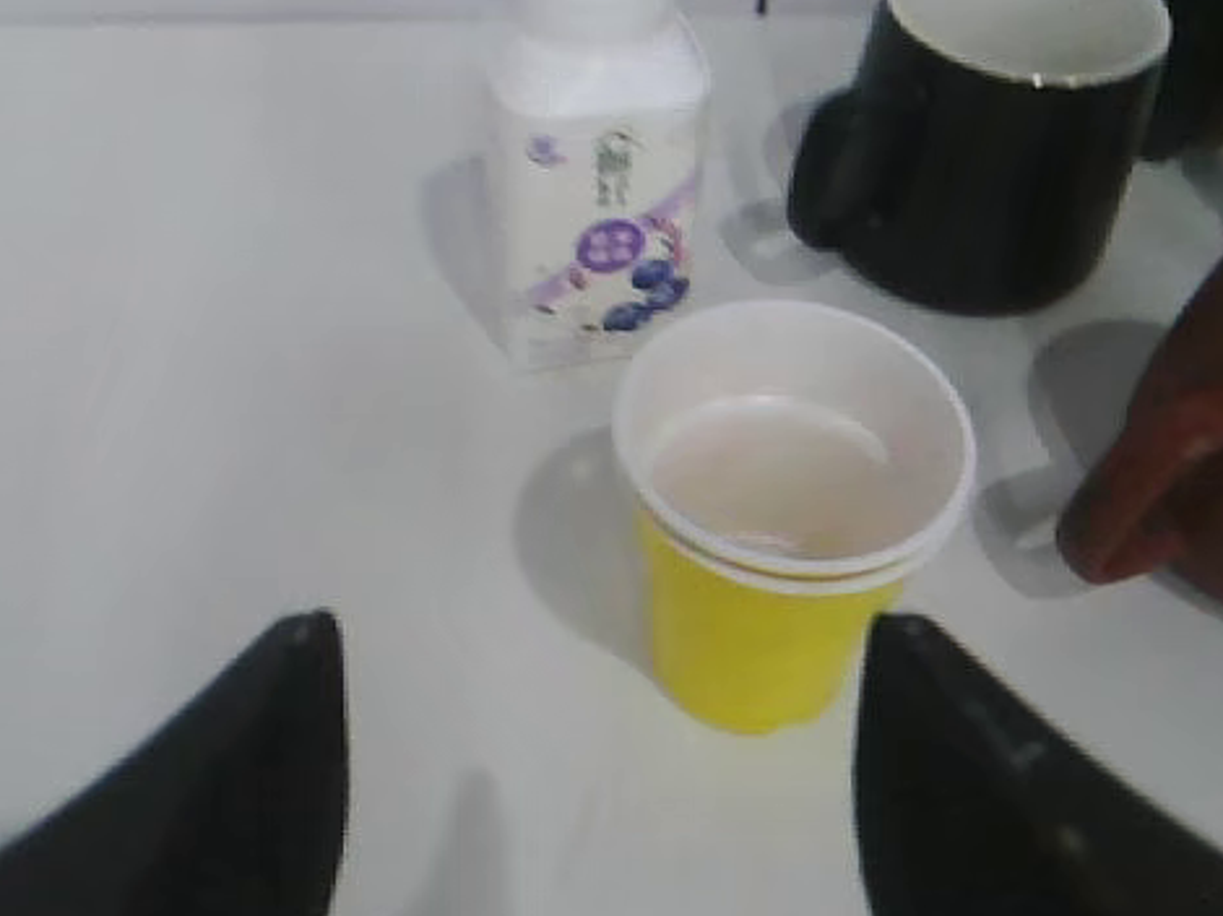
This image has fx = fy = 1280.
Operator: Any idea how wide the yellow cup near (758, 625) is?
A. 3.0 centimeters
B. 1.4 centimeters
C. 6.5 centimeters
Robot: C. 6.5 centimeters
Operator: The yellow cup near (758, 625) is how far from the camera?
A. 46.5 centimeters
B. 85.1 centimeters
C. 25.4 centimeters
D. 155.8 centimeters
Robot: C. 25.4 centimeters
